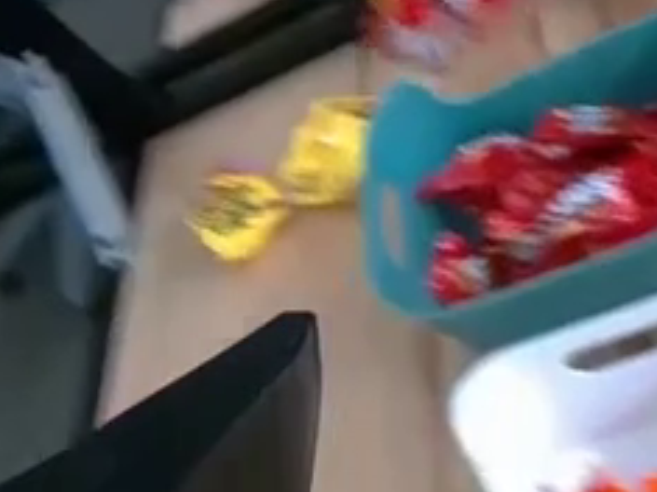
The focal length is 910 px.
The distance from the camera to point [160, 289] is 607 millimetres.
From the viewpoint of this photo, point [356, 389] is 470 millimetres away.
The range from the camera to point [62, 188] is 756 millimetres.
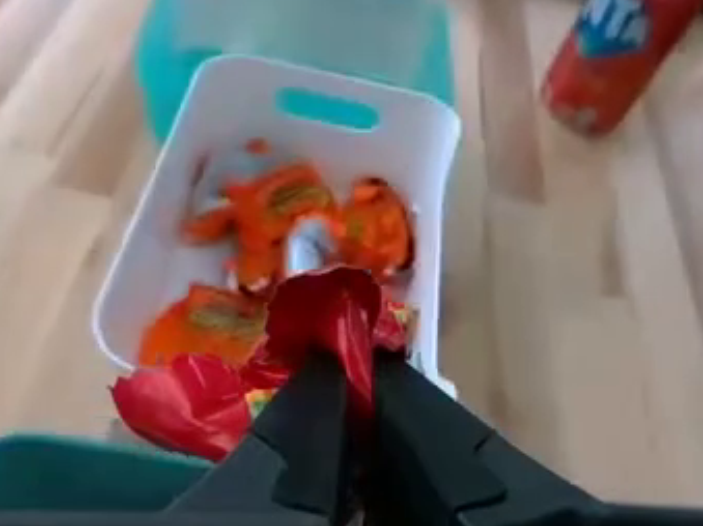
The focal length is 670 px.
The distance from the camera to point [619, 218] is 459 millimetres.
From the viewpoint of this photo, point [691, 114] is 554 millimetres away.
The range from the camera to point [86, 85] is 432 millimetres.
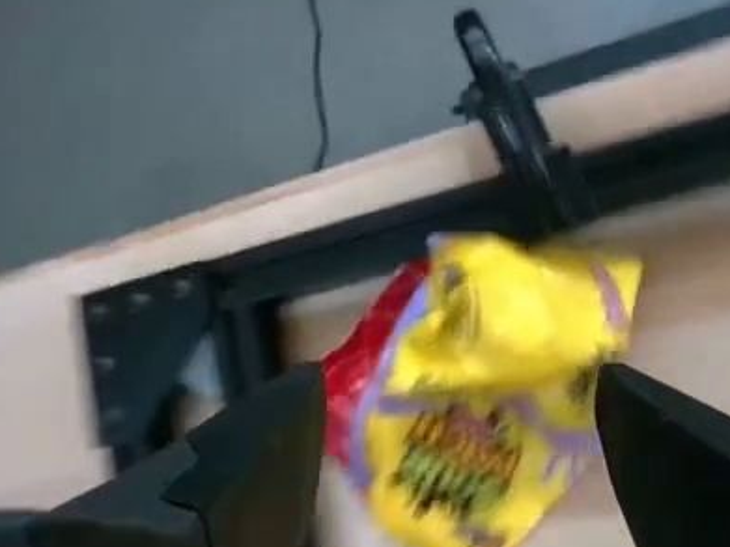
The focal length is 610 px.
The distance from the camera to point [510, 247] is 172 millimetres.
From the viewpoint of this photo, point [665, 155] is 175 millimetres away.
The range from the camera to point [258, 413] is 82 millimetres.
